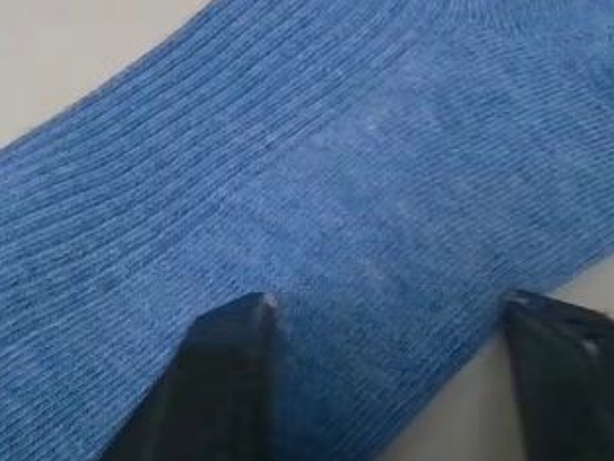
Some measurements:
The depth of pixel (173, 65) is 4.6 in.
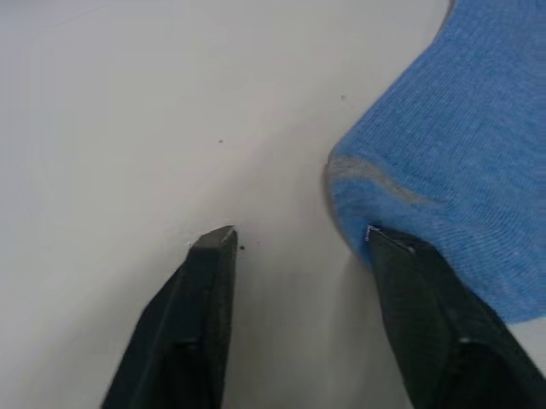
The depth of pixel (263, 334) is 3.6 in.
